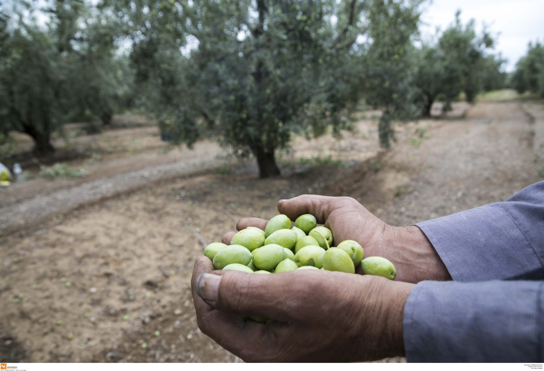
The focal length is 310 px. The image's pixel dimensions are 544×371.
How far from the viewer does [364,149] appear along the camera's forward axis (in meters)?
12.3

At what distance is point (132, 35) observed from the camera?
7.22 metres

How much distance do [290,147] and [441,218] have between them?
554 centimetres

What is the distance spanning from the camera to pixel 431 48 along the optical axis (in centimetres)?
2139

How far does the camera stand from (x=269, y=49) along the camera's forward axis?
21.6 ft

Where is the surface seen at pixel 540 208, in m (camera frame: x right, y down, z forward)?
(1.54, 0.13, 1.75)

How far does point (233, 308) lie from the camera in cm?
141

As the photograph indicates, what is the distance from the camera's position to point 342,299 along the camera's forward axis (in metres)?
1.36

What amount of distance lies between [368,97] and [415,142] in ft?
20.1

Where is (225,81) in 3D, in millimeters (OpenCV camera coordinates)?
(-954, -2141, 6277)

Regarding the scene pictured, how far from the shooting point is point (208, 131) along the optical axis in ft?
24.5

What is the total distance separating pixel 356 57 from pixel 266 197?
4232 mm

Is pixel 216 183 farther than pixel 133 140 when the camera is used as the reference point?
No

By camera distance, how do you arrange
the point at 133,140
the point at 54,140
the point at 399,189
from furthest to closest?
1. the point at 133,140
2. the point at 54,140
3. the point at 399,189

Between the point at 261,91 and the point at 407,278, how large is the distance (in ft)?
18.6

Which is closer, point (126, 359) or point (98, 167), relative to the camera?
point (126, 359)

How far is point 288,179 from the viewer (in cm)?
843

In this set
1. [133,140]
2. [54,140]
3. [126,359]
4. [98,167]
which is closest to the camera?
[126,359]

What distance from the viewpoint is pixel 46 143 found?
47.1 feet

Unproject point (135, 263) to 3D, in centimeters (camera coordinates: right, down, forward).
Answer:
(-219, 125, 492)

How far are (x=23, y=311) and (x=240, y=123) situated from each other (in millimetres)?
4713

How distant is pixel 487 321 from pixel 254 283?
92 centimetres
